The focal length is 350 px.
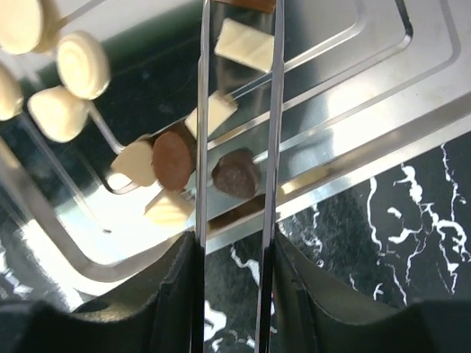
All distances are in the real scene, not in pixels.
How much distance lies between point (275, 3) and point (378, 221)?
161mm

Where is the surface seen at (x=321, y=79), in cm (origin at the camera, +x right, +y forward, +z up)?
(5.4, 22.2, 6.0)

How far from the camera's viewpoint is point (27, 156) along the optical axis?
0.239 m

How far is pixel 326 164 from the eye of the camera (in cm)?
23.6

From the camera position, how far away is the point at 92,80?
0.215 m

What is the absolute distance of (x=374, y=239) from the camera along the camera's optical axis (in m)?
0.255

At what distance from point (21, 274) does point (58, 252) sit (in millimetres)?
47

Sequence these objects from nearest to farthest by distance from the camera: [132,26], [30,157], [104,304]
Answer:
[104,304] → [132,26] → [30,157]

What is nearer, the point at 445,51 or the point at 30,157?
the point at 445,51

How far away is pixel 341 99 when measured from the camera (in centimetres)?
22.5

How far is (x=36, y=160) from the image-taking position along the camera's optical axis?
0.786 feet

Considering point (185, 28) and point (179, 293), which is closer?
point (179, 293)

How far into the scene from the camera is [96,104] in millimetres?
228

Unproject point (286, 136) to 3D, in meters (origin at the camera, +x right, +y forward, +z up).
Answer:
(0.033, 0.232, 0.026)

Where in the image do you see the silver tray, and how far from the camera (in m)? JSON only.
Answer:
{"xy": [378, 83], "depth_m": 0.222}

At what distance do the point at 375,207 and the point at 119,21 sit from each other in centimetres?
20.7

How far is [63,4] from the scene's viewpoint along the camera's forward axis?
21.1 cm

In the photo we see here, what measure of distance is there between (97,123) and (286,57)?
0.128m
